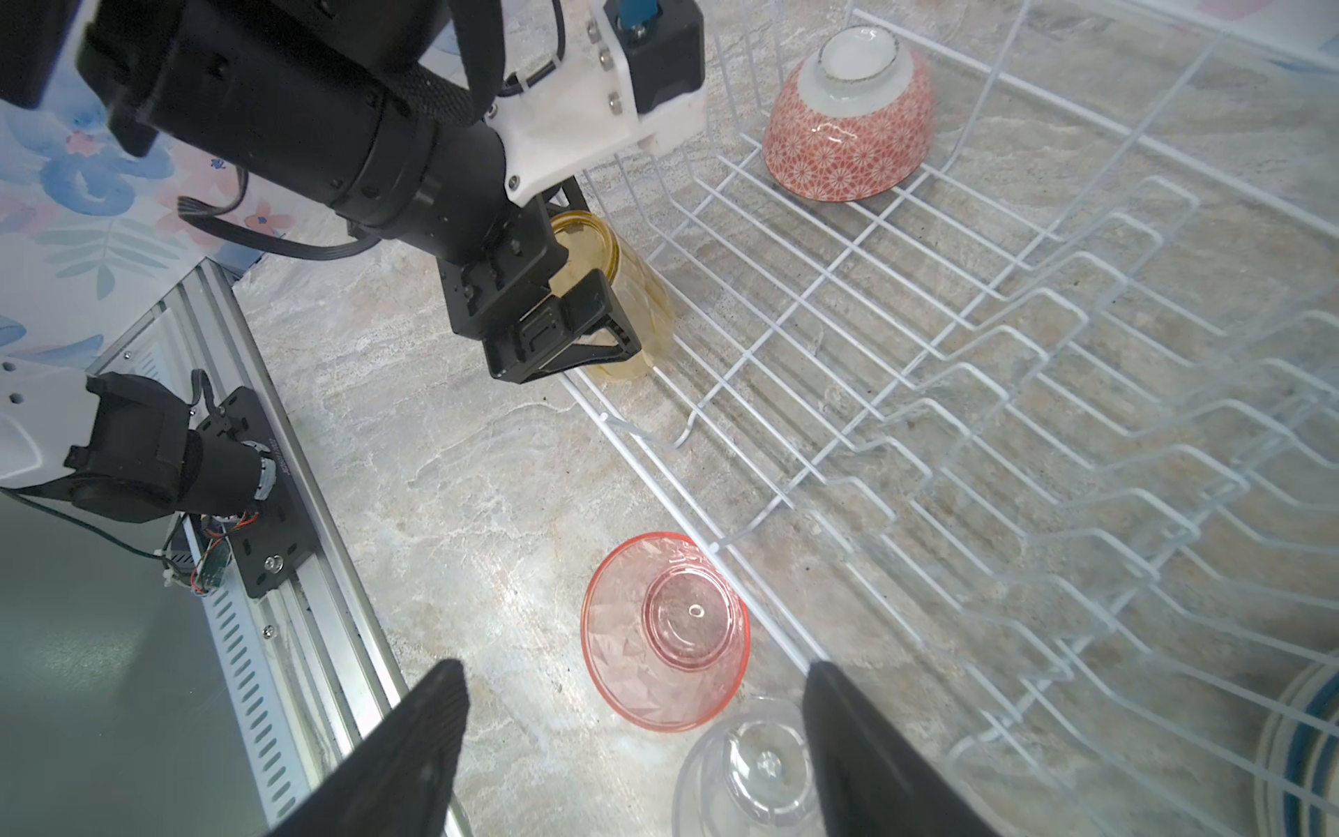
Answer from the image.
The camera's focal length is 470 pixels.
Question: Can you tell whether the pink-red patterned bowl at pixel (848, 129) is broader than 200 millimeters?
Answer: No.

